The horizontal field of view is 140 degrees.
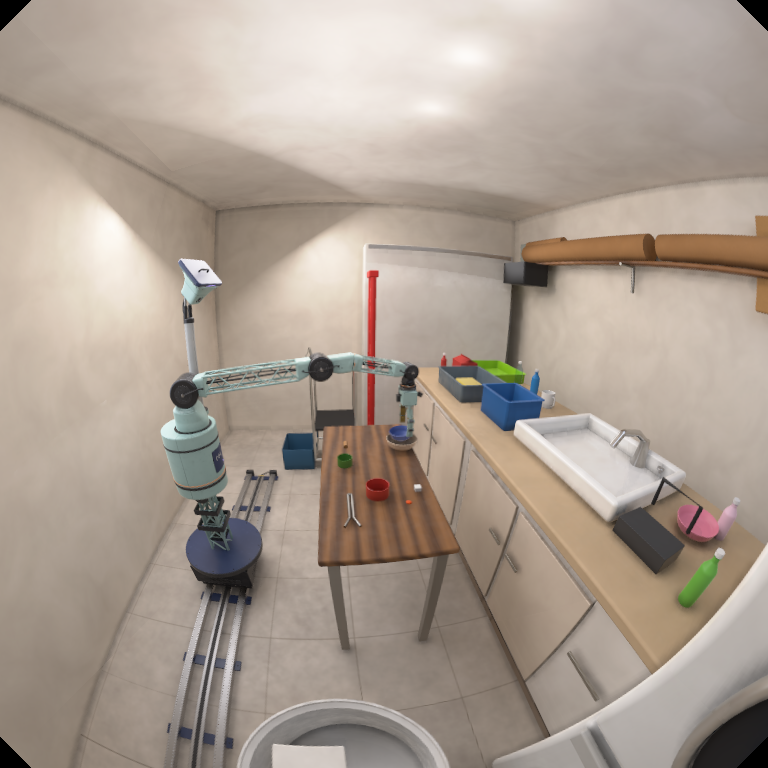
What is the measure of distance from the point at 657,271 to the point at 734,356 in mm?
828

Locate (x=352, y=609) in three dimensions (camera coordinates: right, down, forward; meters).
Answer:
(-0.177, 1.267, 1.445)

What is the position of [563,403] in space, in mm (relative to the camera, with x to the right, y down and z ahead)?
(1757, 191, 2729)

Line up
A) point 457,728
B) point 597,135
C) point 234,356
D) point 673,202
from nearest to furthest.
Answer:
1. point 457,728
2. point 597,135
3. point 673,202
4. point 234,356

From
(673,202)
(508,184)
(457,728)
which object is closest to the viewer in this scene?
(457,728)

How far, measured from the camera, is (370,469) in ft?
4.896

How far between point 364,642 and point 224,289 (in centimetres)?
343.9

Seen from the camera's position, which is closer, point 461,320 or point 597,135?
point 597,135

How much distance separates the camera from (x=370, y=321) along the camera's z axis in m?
2.592

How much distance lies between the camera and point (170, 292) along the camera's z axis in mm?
2076

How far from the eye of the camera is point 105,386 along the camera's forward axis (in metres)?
1.313

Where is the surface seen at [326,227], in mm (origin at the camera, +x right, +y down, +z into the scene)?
(-617, -1680, 3051)

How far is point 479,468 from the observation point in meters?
1.606

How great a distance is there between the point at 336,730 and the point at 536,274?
359.1cm

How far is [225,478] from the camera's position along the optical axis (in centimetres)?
141.4

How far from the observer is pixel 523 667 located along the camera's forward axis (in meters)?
0.918

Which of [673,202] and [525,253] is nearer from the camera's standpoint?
[673,202]

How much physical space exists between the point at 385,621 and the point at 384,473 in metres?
0.870

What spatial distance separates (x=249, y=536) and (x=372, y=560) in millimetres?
1087

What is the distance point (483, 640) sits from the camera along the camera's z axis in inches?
47.72

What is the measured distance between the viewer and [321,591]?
1556 millimetres

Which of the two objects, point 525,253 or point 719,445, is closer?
point 719,445

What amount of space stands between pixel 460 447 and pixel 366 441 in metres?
0.589
